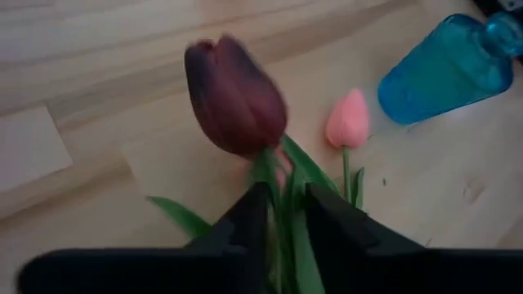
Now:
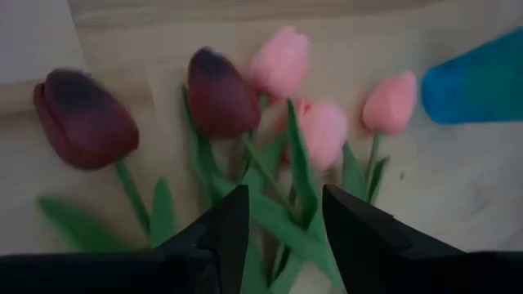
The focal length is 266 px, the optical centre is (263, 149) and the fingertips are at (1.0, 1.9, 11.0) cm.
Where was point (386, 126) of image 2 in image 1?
[349, 141]
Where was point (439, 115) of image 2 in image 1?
[403, 117]
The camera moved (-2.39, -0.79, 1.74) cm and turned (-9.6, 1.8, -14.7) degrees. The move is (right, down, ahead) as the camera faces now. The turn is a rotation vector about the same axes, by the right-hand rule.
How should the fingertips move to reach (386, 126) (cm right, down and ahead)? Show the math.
In image 1: (349, 141)
Lens distortion: small
With the camera's turn undone = (349, 141) rotated by (9.6, -1.8, 14.7) degrees = (346, 118)
Parallax in x = 346 - 386 = -40 px
Pixels from centre = 346 - 263 = 83 px
Depth = (focal length * move right - pixels from centre * move ahead) / parallax = (266 * (-2.39) - 83 * 1.74) / (-40) = (-635.74 - 144.42) / (-40) = -780.16 / (-40) = 19.5 cm
Right of the camera = (x - centre x) * depth / focal length = (386 - 263) * 19.5 / 266 = 9.0 cm
Down from the camera = (y - centre y) * depth / focal length = (126 - 149) * 19.5 / 266 = -1.7 cm
Offset = (right, down, depth) - fingertips = (9.0, -1.7, 19.5) - (1.0, 1.9, 11.0) = (8.0, -3.6, 8.5) cm
Is that point where the fingertips would close? no
